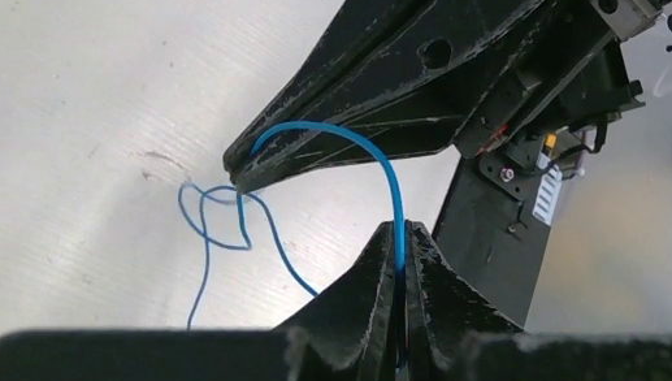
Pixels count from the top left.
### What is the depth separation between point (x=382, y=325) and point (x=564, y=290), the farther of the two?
About 50 centimetres.

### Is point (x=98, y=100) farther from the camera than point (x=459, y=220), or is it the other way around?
Point (x=459, y=220).

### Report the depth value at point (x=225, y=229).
About 43 centimetres.

